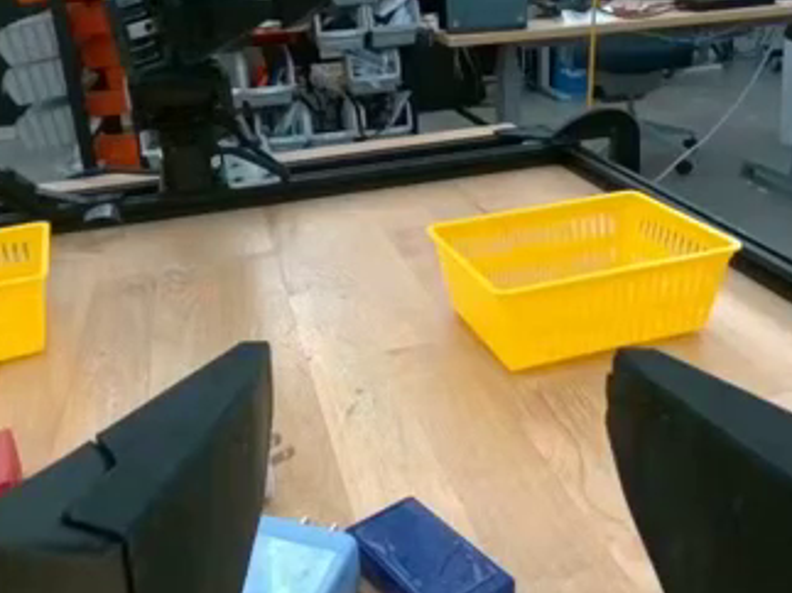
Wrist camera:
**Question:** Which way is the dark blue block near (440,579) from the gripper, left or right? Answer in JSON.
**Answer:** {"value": "right"}

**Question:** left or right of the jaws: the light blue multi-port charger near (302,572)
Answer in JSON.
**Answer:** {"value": "left"}

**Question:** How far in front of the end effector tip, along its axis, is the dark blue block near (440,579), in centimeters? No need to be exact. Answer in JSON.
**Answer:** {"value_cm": 13}

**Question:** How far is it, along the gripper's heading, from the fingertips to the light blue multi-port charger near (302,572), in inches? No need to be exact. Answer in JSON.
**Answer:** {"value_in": 5}

